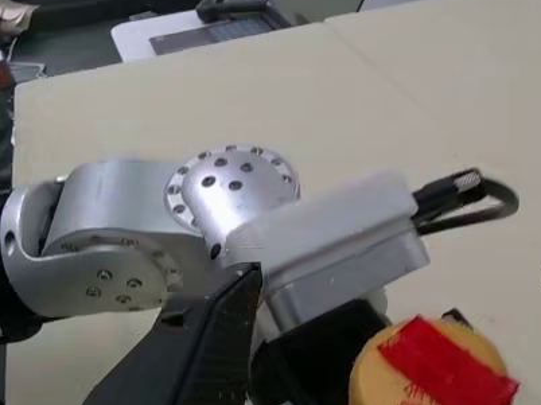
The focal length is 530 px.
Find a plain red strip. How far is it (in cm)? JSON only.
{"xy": [458, 381], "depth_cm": 9.2}
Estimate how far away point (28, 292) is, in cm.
20.1
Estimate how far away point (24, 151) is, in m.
0.507
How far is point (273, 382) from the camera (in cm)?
15.6
